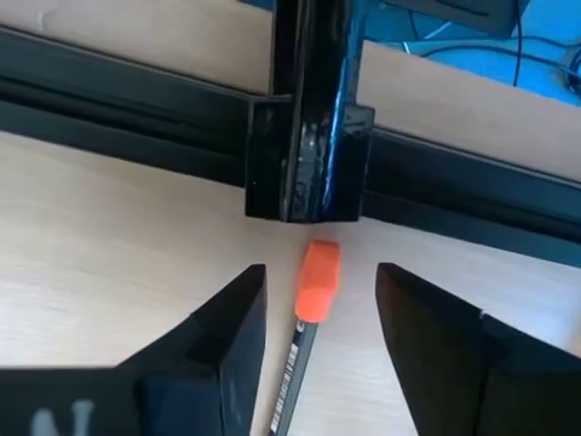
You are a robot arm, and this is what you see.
What is the Euclidean distance between the surface at (93, 56) and the surface at (318, 46)? No need to be exact.

2 inches.

Work out whether the surface at (354, 349) or the black frame rail near (297, 110) is the more distant one.

The surface at (354, 349).

need distance the surface at (446, 156) to the surface at (352, 216)
No need to be exact.

1 inch.

What's the range from the camera to the surface at (93, 56)? No need to be exact.

3 inches.

Compute the depth of the surface at (446, 156) in camera coordinates. No need to be exact.

3 inches.

Looking at this photo, would you say the surface at (203, 32) is nearer to the camera than the surface at (78, 252)? Reply YES or NO.

YES.

Along the viewing direction, how far away is the surface at (352, 216)? No need to be exact.

3 inches.

If you measured straight from the black frame rail near (297, 110) to the surface at (78, 252) with a ruler, what would you get? No need to be exact.

3 inches.

